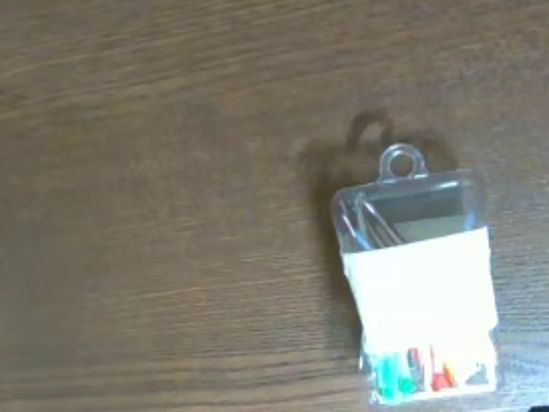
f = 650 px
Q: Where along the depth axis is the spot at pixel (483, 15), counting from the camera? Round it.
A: Depth: 0.33 m.
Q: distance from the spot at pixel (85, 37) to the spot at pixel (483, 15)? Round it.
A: approx 0.20 m
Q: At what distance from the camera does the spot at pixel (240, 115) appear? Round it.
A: Approximately 0.34 m.
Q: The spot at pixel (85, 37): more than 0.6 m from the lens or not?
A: No
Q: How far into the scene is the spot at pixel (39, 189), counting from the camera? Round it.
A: 0.35 m.
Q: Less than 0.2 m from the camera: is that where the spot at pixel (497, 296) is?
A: No
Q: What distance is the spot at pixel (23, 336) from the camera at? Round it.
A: I'd say 0.36 m.
